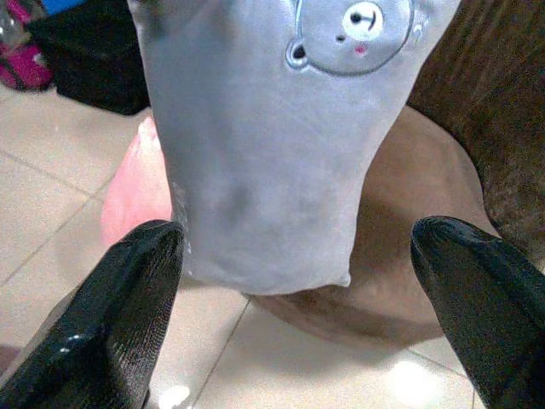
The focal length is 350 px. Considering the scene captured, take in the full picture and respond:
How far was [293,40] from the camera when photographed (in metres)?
0.24

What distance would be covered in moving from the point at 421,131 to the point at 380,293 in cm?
40.4

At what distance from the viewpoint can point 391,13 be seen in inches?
9.32

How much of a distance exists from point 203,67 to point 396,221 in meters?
0.44

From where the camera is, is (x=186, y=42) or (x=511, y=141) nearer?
(x=186, y=42)

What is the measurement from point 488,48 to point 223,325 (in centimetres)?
83.4

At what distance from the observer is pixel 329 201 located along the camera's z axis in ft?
1.18

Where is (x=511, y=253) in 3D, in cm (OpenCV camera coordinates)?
(5.1, 1.1, 7.2)

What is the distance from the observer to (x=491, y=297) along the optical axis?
0.07 meters

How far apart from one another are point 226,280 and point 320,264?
0.398 ft

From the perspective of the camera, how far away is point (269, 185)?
1.097ft

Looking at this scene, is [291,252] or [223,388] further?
[223,388]

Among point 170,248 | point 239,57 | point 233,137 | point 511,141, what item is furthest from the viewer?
point 511,141

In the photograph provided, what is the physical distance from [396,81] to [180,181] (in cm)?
22.3

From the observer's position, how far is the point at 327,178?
337mm

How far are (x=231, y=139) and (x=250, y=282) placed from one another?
20.2 centimetres

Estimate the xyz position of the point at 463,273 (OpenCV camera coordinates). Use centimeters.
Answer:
(4.5, 1.7, 7.9)

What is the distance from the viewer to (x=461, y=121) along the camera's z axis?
29.78 inches

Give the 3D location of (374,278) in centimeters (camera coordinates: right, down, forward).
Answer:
(16.7, 12.3, 54.9)

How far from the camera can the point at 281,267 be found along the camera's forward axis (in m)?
0.42

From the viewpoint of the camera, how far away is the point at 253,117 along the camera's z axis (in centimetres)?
28.8

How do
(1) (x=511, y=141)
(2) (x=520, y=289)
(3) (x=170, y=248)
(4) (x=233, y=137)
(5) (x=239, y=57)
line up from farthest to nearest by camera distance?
(1) (x=511, y=141), (4) (x=233, y=137), (5) (x=239, y=57), (3) (x=170, y=248), (2) (x=520, y=289)

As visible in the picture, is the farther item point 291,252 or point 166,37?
point 291,252
